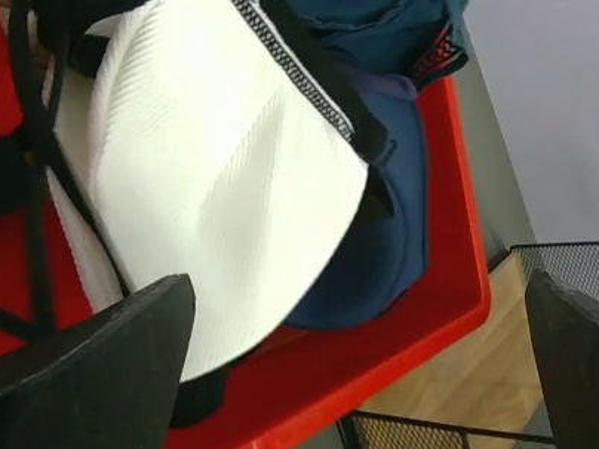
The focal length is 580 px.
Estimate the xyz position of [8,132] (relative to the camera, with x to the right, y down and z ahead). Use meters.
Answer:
(-0.083, -0.026, 0.172)

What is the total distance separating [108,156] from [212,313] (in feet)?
0.19

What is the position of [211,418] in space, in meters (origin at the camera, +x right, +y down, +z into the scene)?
(-0.037, 0.083, 0.252)

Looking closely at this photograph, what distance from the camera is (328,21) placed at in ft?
0.79

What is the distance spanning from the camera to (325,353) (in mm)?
319

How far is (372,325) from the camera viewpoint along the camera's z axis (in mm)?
353

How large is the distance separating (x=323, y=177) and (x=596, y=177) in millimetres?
517

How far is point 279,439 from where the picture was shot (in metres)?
0.24

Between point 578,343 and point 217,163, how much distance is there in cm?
12.6

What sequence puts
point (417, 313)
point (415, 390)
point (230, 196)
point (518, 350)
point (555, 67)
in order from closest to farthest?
point (230, 196) → point (417, 313) → point (415, 390) → point (518, 350) → point (555, 67)

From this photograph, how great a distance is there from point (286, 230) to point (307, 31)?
0.08 metres

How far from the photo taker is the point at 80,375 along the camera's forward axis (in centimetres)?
9.5

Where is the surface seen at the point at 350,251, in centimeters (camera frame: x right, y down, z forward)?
(2.8, 1.4, 31.3)

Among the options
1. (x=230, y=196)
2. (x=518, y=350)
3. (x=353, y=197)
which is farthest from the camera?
(x=518, y=350)

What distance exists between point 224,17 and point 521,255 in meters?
0.46

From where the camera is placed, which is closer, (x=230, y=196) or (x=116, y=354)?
(x=116, y=354)

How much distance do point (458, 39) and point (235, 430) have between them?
21.4 cm

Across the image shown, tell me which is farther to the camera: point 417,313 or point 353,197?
point 417,313

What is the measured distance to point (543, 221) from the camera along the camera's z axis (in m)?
0.70

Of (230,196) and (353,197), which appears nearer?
(230,196)

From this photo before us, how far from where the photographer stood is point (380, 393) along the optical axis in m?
0.39

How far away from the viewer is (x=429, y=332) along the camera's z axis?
334mm

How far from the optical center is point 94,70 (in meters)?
0.17
